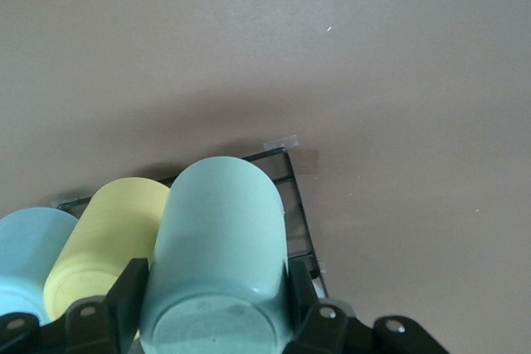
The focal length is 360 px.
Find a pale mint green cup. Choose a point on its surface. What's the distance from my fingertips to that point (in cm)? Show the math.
Where the fingertips would meet: at (220, 277), depth ≈ 16.4 cm
Pale mint green cup: at (216, 311), depth ≈ 12.9 cm
Forward = object depth − fingertip depth = 12.9 − 16.4 = -3.5 cm
Right of the fingertips ≈ 0.1 cm
Down from the fingertips ≈ 0.0 cm
Total distance = √(forward² + right² + down²) = √((-3.5)² + 0.1² + 0.0²) = 3.5 cm
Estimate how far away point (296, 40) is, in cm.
29.8
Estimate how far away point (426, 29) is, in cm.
29.5
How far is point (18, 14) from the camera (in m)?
0.295
